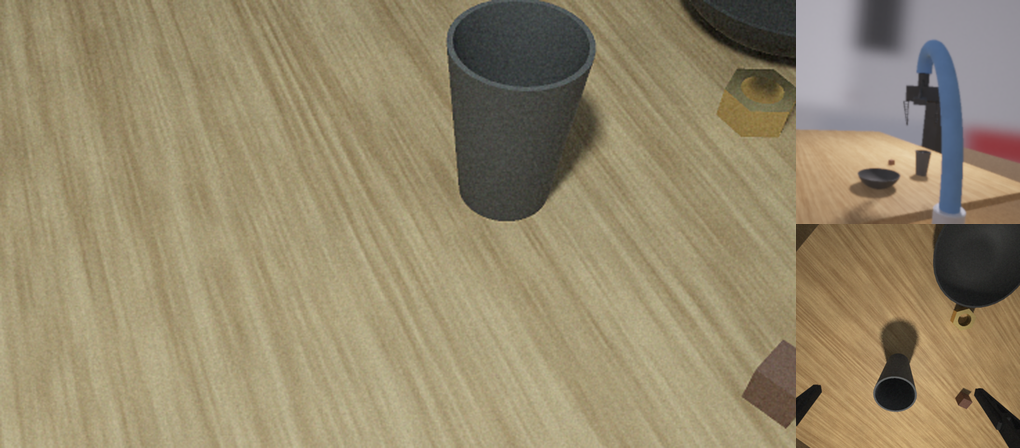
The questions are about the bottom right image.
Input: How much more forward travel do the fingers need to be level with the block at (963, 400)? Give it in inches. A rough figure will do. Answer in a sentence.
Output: In the pointing direction, the distance still to close between the jaws and the block at (963, 400) is 8 inches.
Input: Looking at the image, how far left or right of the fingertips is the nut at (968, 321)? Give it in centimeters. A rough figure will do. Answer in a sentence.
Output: Measured sideways from the fingers, the position of the nut at (968, 321) is 13 centimeters to the right.
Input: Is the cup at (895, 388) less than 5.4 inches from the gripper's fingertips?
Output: no
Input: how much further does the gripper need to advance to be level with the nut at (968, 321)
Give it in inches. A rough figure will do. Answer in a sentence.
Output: The along-axis distance from the fingertips to the nut at (968, 321) works out to 8 inches.
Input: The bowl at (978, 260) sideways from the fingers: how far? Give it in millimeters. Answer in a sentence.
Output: Relative to the jaws, the side-to-side position of the bowl at (978, 260) is 138 millimeters to the right.
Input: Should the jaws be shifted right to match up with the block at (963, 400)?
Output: yes
